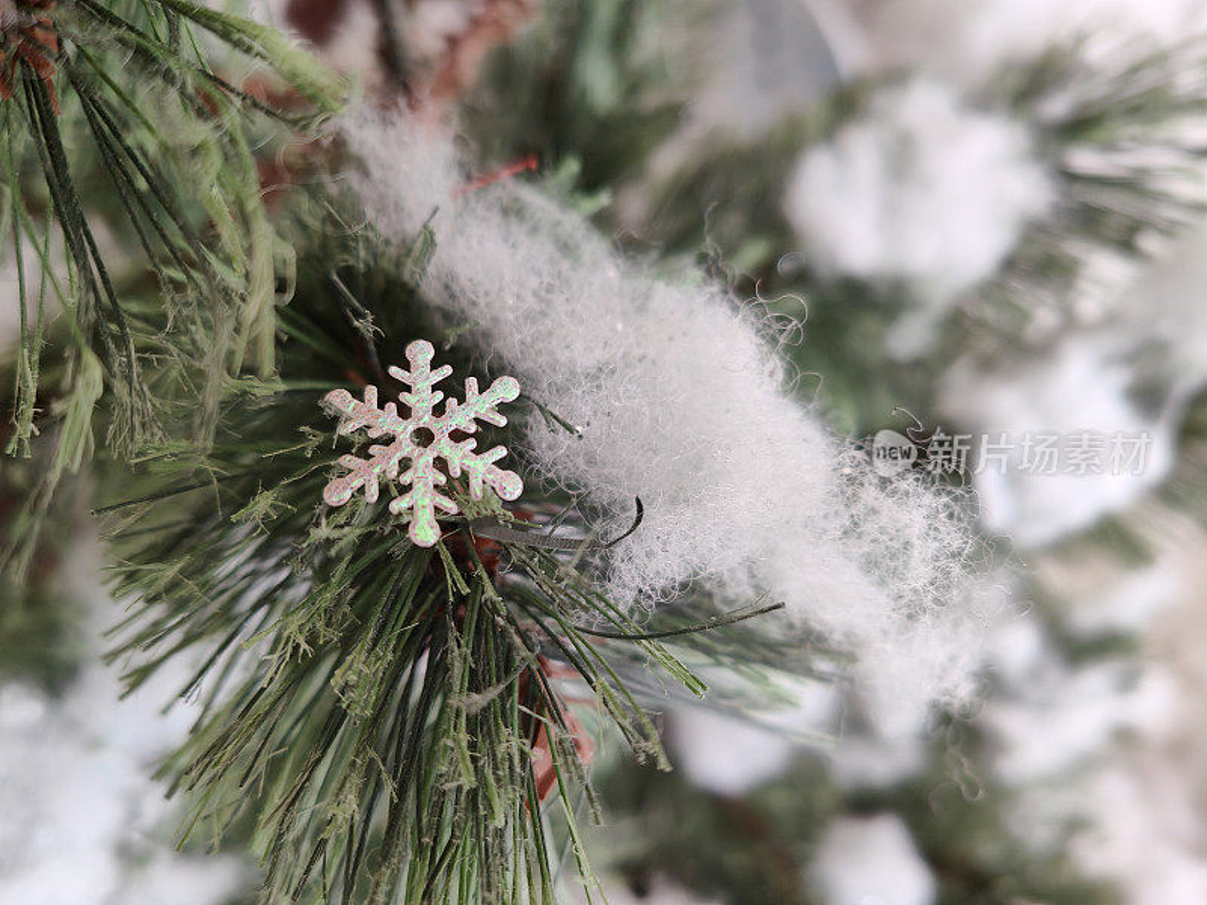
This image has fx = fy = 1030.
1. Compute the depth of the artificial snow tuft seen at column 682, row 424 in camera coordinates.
I'd estimate 9.3 centimetres.
